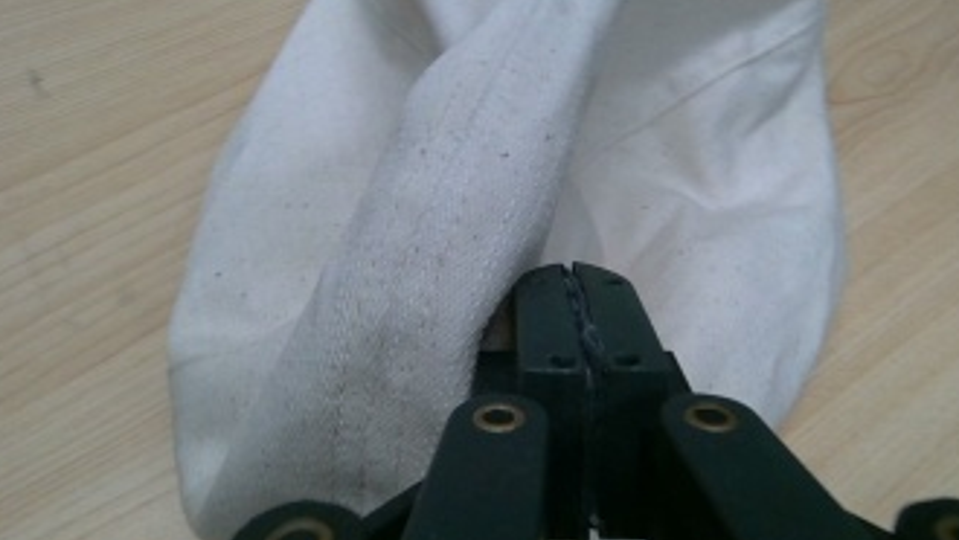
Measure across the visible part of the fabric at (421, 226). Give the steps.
True size ≈ 19.4 cm
Opposite edges: (194, 246), (834, 192)
Size in pixels = sqrt((834 - 194)^2 + (246 - 192)^2) = 642 px
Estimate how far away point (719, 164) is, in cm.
20.4
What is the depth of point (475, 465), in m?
0.065
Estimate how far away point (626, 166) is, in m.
0.204
